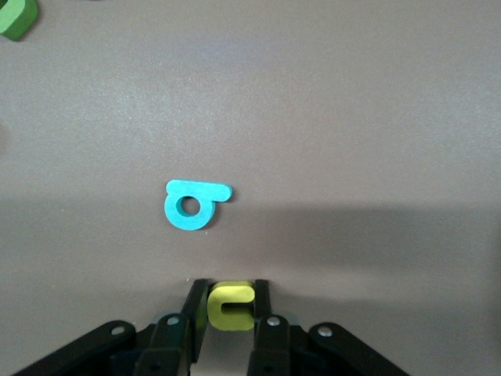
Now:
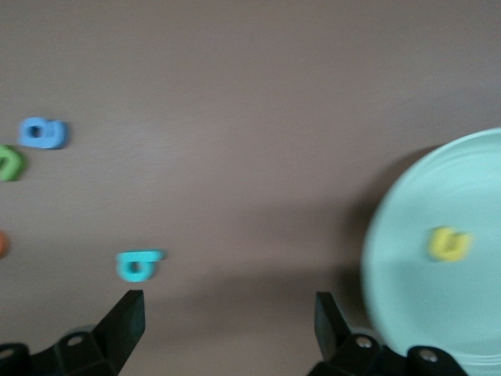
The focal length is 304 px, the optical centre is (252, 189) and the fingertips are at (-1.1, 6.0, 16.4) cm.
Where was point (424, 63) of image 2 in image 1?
out of view
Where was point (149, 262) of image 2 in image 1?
[212, 201]
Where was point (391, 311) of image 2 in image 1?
out of view
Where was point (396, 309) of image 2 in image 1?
out of view
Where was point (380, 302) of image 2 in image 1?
out of view
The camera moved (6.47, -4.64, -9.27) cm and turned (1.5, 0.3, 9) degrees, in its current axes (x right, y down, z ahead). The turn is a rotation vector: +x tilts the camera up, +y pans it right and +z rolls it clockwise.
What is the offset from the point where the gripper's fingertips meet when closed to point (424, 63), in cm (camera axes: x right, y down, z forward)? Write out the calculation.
Match in image 1: out of view, so can't triangulate
Estimated depth ≈ 23.4 cm
Right of the camera ≈ 13.4 cm
Down from the camera ≈ -9.8 cm
Offset = (right, down, depth) − fingertips = (13.4, -9.8, 23.4) − (-1.1, 6.0, 16.4) = (14.5, -15.8, 7.0) cm
Would closing now pinch that exact spot? no
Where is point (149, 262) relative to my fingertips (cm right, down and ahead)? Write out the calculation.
Match in image 1: (212, 201)
Lens distortion: small
Corrected for the turn = (212, 201) rotated by (-1.5, -0.3, -9) degrees = (213, 215)
Parallax in x = 213 − 149 = 64 px
Pixels from centre = 213 − 252 = -39 px
Depth = (focal length × move right − pixels from centre × move ahead) / parallax = (304 × 6.47 − (-39) × (-9.27)) / 64 = (1966.88 − 361.53) / 64 = 1605.35 / 64 = 25.1 cm
Right of the camera = (x − centre x) × depth / focal length = (149 − 252) × 25.1 / 304 = -8.5 cm
Down from the camera = (y − centre y) × depth / focal length = (262 − 189) × 25.1 / 304 = 6.0 cm
Offset = (right, down, depth) − fingertips = (-8.5, 6.0, 25.1) − (-1.1, 6.0, 16.4) = (-7.4, 0.0, 8.7) cm
Would closing now pinch that exact spot? no
